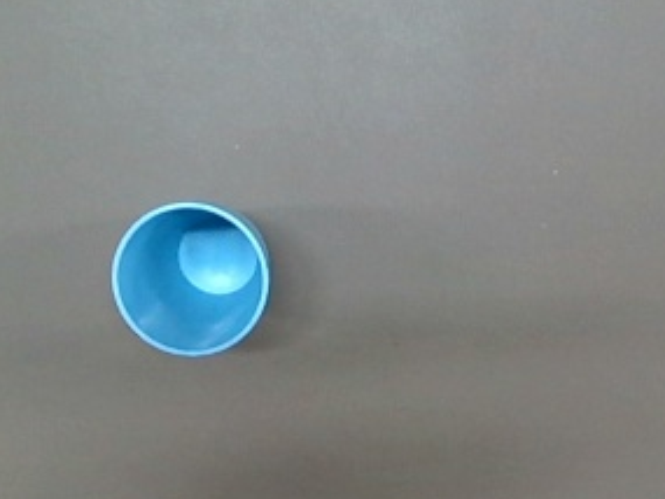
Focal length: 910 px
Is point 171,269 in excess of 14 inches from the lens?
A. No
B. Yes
B.
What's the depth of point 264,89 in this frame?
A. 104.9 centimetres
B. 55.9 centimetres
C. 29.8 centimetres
B.
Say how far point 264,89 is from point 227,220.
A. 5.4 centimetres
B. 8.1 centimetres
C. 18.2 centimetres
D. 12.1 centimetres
B.
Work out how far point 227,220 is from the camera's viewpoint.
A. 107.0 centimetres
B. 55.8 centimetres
B.
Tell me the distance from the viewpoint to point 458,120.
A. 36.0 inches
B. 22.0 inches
B.
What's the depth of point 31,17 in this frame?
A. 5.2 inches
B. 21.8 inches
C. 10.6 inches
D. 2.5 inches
B.
